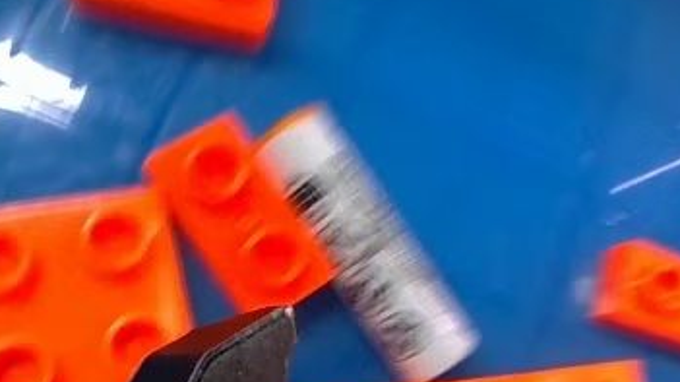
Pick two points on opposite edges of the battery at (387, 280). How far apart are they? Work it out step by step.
Real size ≈ 5.1 cm
Endpoints: (287, 127), (446, 370)
Size in pixels = sqrt((446 - 287)^2 + (370 - 127)^2) = 290 px
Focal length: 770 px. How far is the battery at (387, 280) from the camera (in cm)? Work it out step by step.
Depth = focal length * real size / size in pixels = 770 * 5.1 / 290 = 13.5 cm
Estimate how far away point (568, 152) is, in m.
0.167
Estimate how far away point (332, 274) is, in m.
0.132
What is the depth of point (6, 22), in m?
0.125
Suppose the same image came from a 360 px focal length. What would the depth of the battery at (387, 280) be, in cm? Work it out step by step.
Depth = focal length * real size / size in pixels = 360 * 5.1 / 290 = 6.3 cm
